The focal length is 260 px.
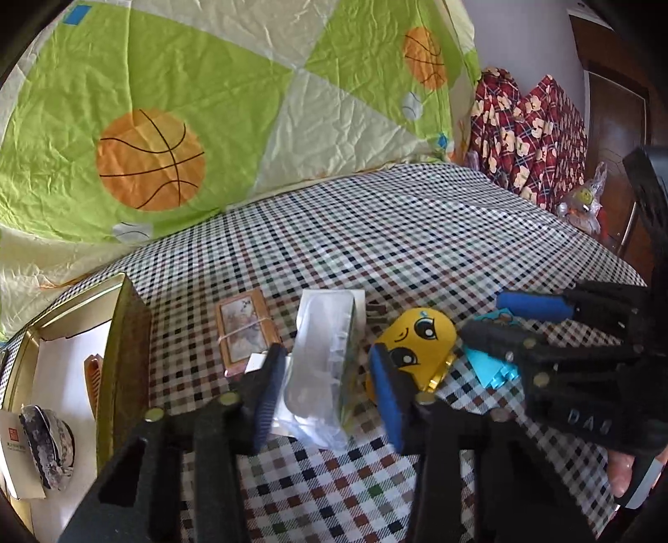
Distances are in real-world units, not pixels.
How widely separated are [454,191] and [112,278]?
19.70 inches

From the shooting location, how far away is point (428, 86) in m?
0.39

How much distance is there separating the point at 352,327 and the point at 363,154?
399mm

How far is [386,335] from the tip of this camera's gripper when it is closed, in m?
0.04

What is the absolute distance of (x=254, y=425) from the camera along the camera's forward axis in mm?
69

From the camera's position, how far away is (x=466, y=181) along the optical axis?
1.370ft

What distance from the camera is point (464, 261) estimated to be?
0.23 m

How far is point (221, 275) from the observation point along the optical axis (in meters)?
0.25

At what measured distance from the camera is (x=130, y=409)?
0.12 metres

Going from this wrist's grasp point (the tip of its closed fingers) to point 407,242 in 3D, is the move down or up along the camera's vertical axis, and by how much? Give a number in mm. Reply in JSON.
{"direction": "up", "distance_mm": 82}

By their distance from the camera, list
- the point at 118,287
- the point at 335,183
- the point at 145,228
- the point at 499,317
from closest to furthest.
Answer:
the point at 499,317
the point at 118,287
the point at 145,228
the point at 335,183

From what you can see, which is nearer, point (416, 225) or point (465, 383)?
point (465, 383)

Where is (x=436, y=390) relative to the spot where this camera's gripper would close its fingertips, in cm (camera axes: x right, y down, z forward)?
(6.9, 3.1, 0.9)

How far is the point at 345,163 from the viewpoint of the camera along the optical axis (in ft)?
1.37

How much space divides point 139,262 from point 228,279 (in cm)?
17.8

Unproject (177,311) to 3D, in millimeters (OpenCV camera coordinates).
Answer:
(-145, 25, 216)

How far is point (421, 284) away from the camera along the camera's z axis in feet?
0.71

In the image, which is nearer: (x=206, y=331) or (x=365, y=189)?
(x=206, y=331)

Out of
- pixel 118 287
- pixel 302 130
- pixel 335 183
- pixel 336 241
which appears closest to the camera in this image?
pixel 118 287

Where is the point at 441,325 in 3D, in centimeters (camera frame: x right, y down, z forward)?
(6.9, 2.4, 14.1)

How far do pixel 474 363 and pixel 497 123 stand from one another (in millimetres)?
721

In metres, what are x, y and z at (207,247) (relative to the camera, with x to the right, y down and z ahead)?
(-0.152, -0.048, 0.300)

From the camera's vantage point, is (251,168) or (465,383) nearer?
(465,383)

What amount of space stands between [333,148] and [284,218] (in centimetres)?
16.6

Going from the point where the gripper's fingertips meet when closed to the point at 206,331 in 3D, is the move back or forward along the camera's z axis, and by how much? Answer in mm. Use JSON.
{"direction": "forward", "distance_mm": 64}

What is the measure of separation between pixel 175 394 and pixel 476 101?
0.88m

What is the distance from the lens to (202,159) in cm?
29.1
